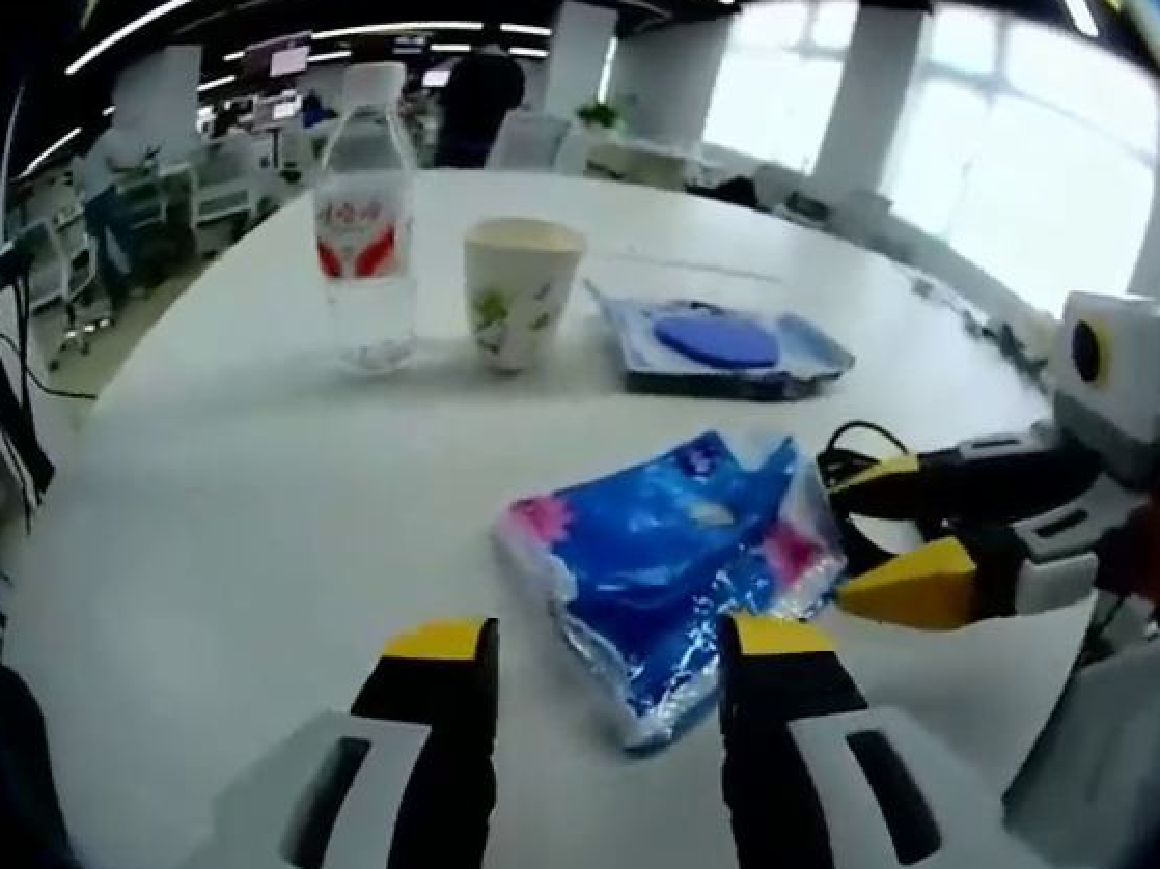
Input: Would a 2 centimeters slot accommodate the paper cup widthwise?
A. Yes B. No
Output: B
